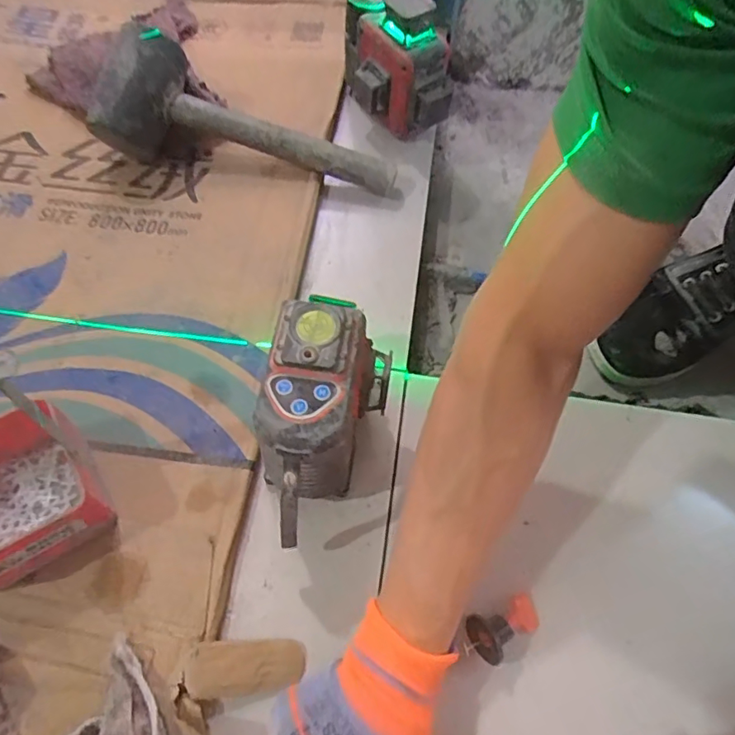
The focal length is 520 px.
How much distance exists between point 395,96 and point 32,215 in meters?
0.39

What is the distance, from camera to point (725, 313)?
469 mm

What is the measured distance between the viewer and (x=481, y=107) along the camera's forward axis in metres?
0.68

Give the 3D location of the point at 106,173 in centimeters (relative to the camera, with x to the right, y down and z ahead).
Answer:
(-27.9, -20.7, 55.0)

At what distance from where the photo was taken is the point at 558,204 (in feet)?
0.86

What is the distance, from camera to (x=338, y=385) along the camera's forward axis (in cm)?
33.2

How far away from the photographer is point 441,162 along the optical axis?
0.63 metres

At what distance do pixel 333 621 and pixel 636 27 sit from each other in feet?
1.25

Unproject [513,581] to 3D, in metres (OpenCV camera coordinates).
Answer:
(0.108, 0.159, 0.387)

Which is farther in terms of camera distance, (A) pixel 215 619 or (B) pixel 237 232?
(B) pixel 237 232

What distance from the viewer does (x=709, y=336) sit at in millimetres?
479

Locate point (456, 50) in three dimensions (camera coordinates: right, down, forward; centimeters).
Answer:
(10.8, -38.6, 63.7)

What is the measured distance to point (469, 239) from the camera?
581mm

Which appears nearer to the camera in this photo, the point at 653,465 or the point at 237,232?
the point at 653,465

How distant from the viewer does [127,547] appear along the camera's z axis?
382 mm

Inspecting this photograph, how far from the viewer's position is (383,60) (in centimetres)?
52.5

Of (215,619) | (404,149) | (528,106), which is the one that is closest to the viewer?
(215,619)

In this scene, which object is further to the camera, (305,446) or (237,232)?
(237,232)

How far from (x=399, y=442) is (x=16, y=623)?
305mm

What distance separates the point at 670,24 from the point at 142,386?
1.395ft

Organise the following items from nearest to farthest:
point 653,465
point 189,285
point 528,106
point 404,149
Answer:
point 653,465
point 189,285
point 404,149
point 528,106

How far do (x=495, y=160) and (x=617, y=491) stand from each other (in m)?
0.41

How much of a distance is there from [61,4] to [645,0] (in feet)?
2.38
